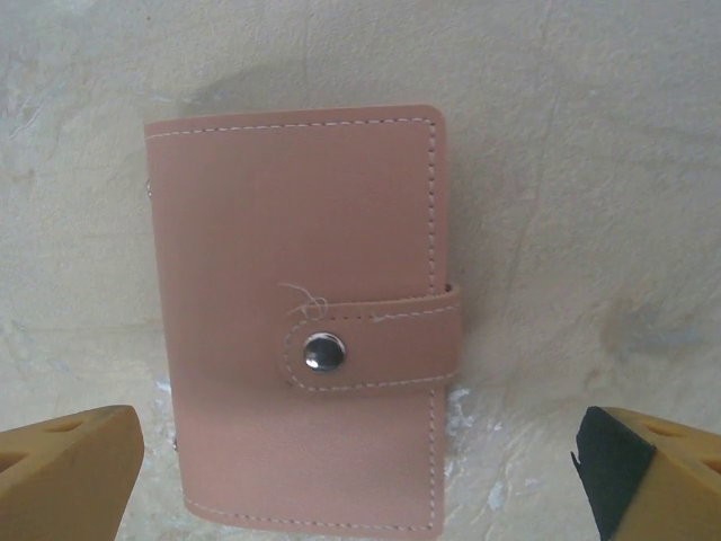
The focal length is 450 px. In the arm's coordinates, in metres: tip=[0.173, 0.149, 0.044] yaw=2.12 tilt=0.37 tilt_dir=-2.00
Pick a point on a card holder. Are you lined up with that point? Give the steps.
Card holder: pixel (299, 316)
Spot straight below the gripper: (370, 406)
Gap right in the picture ≈ -0.015 m
Gap up in the picture ≈ 0.021 m
Picture right, in the arm's axes = (cos(yaw), sin(yaw)) = (cos(2.12), sin(2.12)) = (-0.522, 0.853)
Picture up, in the arm's axes = (-sin(yaw), cos(yaw)) = (-0.853, -0.522)
Move = gap right × picture right + gap up × picture up = -0.015 × (-0.522, 0.853) + 0.021 × (-0.853, -0.522) = (-0.010, -0.024) m
Goal = tip + move = (0.173, 0.149) + (-0.010, -0.024) = (0.163, 0.125) m
Distance to move = √((-0.010)² + (-0.024)²) = 0.026 m
Lined up (within 0.02 m)? 0.026 ≥ 0.02, so no
